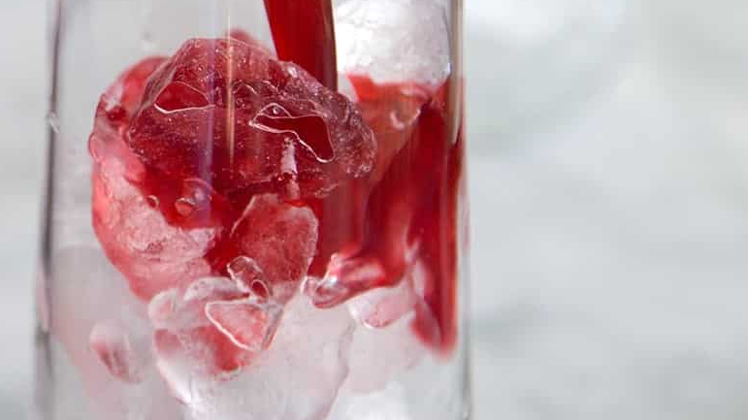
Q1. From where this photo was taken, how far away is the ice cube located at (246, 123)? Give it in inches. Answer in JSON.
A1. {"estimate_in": 14.7}

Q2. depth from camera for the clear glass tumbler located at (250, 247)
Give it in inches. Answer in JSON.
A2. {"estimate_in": 14.8}

